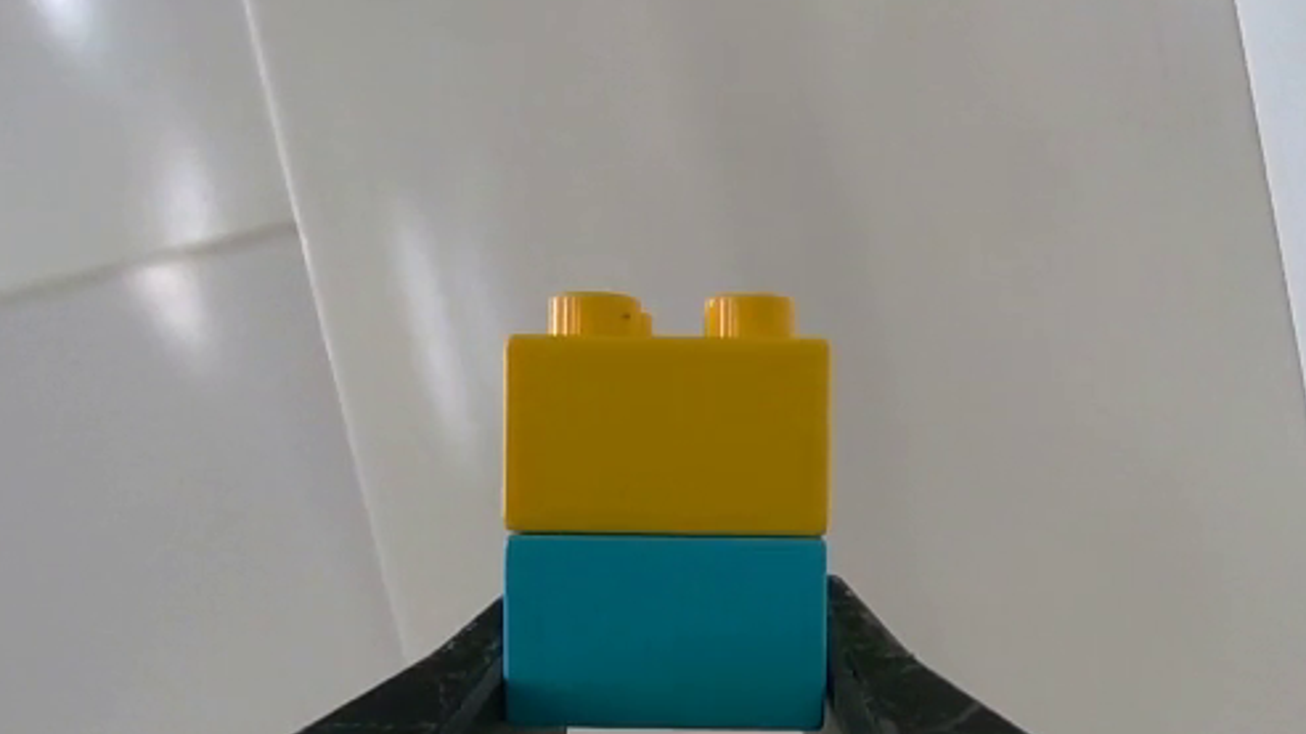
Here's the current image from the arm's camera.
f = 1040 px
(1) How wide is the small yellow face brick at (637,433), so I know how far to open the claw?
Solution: Approx. 2.0 cm
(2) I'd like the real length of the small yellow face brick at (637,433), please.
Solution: Approx. 3.3 cm
